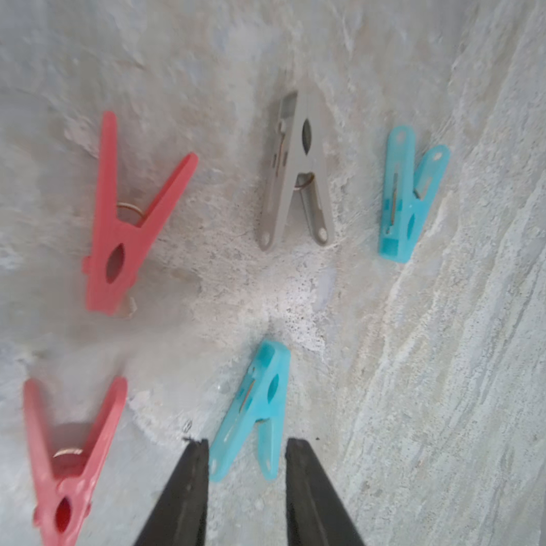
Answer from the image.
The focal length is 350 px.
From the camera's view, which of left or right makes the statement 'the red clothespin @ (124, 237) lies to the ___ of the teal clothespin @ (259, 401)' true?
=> left
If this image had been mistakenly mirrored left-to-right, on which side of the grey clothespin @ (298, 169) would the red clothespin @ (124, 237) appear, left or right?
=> right
